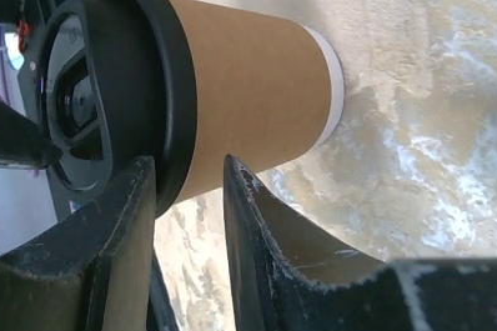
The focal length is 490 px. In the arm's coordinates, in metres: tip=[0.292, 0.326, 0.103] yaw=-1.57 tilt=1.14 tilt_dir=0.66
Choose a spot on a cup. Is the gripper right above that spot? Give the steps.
Cup: at (251, 88)
Where the gripper would land: (188, 166)
Offset right in the image ≈ 0.000 m
Offset up in the image ≈ 0.023 m
Image right, in the arm's axes = (cos(yaw), sin(yaw)) = (cos(-1.57), sin(-1.57)) = (0.001, -1.000)
Image up, in the arm's axes = (-sin(yaw), cos(yaw)) = (1.000, 0.001)
Move = offset right * image right + offset up * image up = 0.000 * (0.001, -1.000) + 0.023 * (1.000, 0.001) = (0.023, 0.000) m
New position = tip + move = (0.292, 0.326) + (0.023, 0.000) = (0.315, 0.326) m
Length of the move = sqrt(0.023^2 + 0.000^2) = 0.023 m
Lined up (within 0.02 m)? 0.023 >= 0.02, so no
